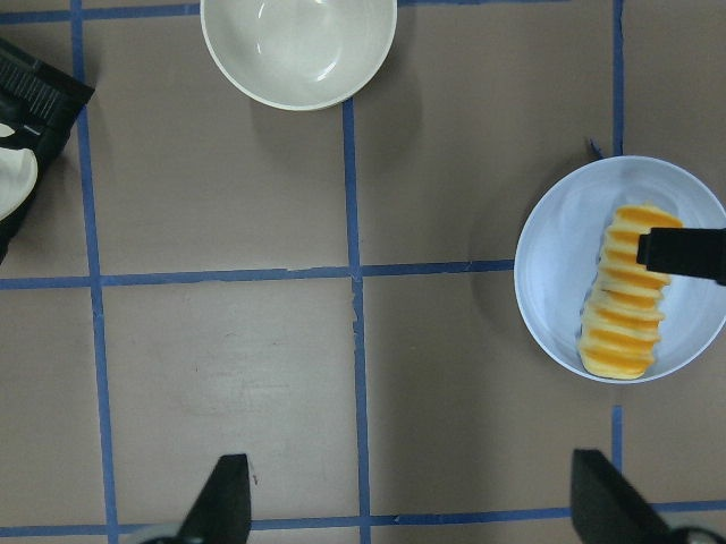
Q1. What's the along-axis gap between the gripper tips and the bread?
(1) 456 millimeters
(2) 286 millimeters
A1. (2)

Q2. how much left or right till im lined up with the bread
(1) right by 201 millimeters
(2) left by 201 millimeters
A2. (1)

